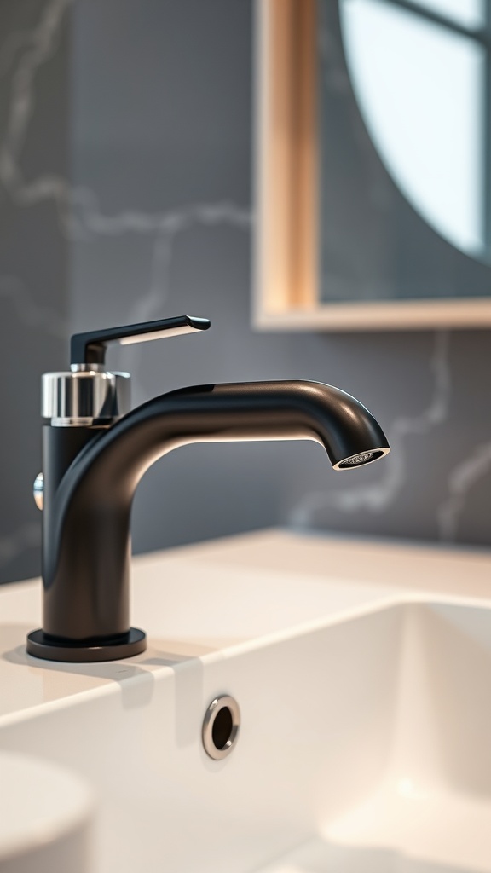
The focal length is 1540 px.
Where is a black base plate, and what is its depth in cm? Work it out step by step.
Position in the image: (85, 649)
Edges: (26, 648), (146, 646)
Size in the image = √((146 - 26)² + (648 - 646)²) = 120 px
Actual size ≈ 5.4 cm
Depth = focal length × actual size / size in the image = 1540 × 5.4 / 120 = 69.3 cm
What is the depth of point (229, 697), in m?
0.721
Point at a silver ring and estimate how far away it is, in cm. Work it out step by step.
Position in the image: (221, 726)
Edges: (215, 760), (226, 694)
Size in the image = √((226 - 215)² + (760 - 694)²) = 67 px
Actual size ≈ 3.1 cm
Depth = focal length × actual size / size in the image = 1540 × 3.1 / 67 = 71.3 cm
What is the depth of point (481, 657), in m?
0.835
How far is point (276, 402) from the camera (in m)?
0.653
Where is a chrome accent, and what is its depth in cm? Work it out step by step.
Position in the image: (84, 396)
Edges: (41, 400), (129, 393)
Size in the image = √((129 - 41)² + (400 - 393)²) = 88 px
Actual size ≈ 4.0 cm
Depth = focal length × actual size / size in the image = 1540 × 4.0 / 88 = 70.0 cm
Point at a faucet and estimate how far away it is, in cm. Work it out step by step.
Position in the image: (121, 460)
Edges: (27, 638), (315, 382)
Size in the image = √((315 - 27)² + (638 - 382)²) = 385 px
Actual size ≈ 17.4 cm
Depth = focal length × actual size / size in the image = 1540 × 17.4 / 385 = 69.6 cm
